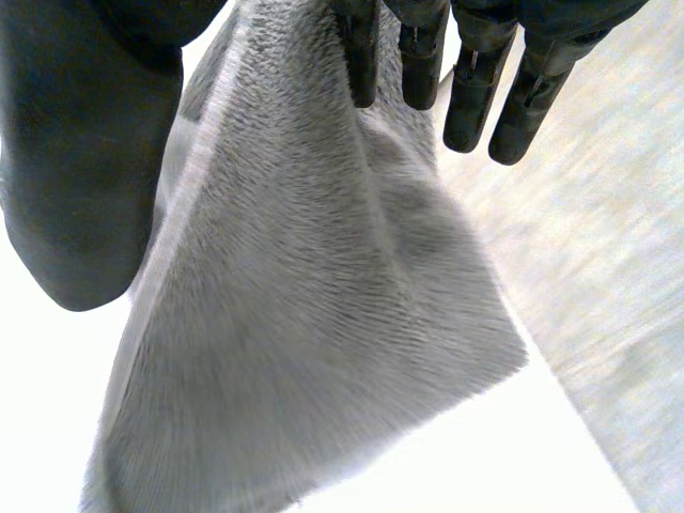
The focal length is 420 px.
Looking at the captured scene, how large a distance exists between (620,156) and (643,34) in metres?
0.173

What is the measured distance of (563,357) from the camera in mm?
596

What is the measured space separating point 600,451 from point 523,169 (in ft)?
1.388

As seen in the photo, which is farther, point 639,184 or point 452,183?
point 452,183

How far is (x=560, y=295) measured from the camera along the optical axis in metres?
0.613

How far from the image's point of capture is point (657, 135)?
21.58 inches

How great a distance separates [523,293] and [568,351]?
10.6 centimetres

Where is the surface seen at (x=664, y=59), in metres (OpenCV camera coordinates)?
(0.434, -0.258, 0.556)

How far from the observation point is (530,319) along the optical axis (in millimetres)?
641

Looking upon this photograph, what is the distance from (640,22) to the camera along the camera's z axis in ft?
1.922

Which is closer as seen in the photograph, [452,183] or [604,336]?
[604,336]

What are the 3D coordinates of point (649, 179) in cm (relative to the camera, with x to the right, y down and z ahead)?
(40.9, -9.7, 54.8)

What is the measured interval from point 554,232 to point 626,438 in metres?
0.289

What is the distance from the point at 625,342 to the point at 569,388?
0.099 m

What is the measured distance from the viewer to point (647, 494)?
500 millimetres

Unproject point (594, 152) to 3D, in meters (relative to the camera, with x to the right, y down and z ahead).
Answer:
(0.373, -0.146, 0.606)

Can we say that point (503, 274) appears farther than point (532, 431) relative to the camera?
Yes

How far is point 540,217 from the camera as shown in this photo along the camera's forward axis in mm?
655

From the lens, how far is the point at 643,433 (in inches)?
20.12

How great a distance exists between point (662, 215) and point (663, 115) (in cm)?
13.4

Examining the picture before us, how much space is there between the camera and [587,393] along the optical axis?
56.5 centimetres
